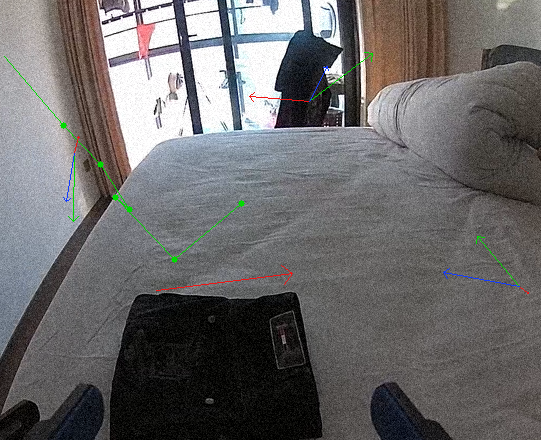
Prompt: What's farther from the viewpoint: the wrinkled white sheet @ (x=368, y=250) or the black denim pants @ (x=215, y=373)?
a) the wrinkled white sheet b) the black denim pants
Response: a)

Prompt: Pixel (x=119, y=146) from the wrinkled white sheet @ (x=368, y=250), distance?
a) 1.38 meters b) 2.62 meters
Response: b)

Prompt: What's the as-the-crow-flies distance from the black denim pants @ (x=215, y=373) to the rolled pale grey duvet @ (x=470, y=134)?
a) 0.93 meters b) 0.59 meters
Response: a)

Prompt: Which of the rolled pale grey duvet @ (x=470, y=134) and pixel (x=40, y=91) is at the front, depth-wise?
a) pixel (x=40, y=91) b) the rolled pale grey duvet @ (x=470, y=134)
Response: b)

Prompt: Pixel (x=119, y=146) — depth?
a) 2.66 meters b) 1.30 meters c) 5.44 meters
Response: a)

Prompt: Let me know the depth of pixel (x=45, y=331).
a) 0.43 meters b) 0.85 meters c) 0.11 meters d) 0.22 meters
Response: a)

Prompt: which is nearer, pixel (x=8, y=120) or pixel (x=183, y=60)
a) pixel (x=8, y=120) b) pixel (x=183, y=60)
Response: a)

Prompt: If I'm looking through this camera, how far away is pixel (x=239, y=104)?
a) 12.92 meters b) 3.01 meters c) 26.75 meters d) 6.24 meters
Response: b)

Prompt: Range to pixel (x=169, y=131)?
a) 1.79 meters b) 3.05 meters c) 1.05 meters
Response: b)

